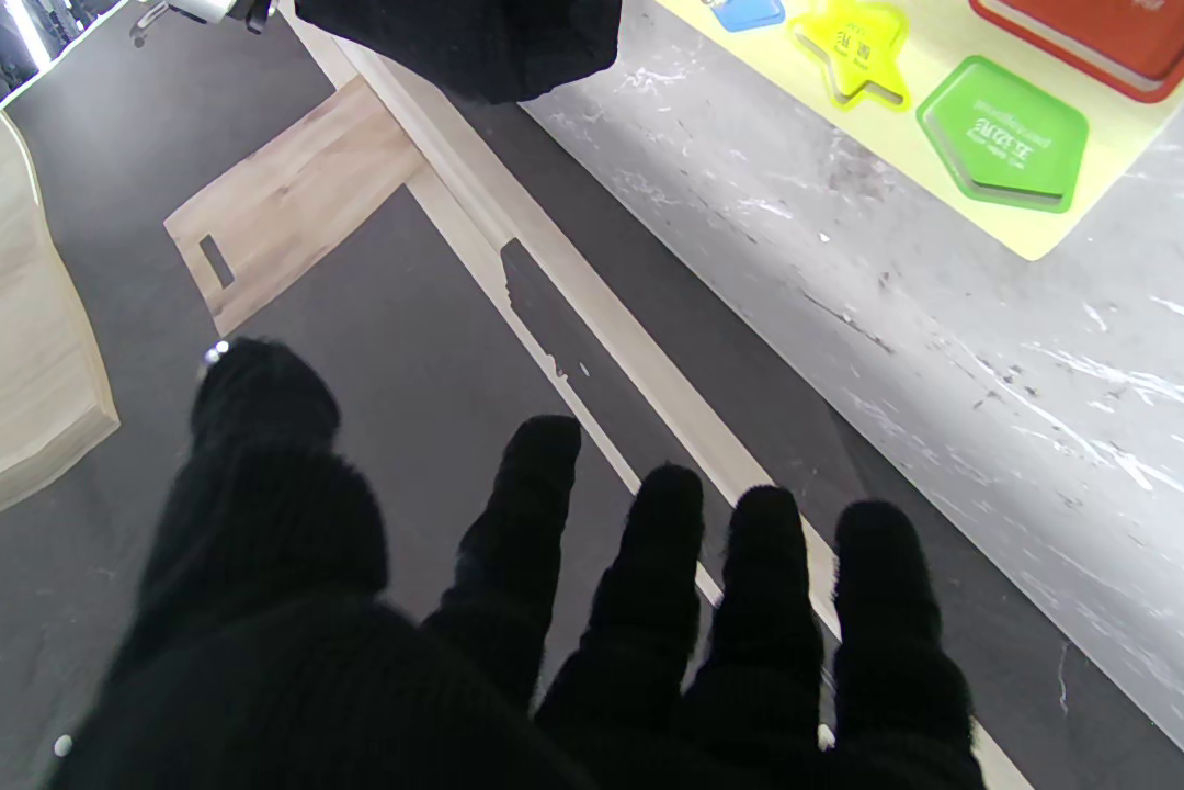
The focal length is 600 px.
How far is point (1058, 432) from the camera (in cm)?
24.2
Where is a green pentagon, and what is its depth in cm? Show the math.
Position in the image: (1006, 136)
Edge pixels: (927, 97), (1076, 185)
Size in the image = sqrt((1076 - 927)^2 + (185 - 97)^2) = 173 px
Physical size ≈ 4.6 cm
Distance from the camera = focal length * physical size / size in the image = 600 * 4.6 / 173 = 16.0 cm
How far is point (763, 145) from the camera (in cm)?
28.5
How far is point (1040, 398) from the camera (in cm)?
23.6
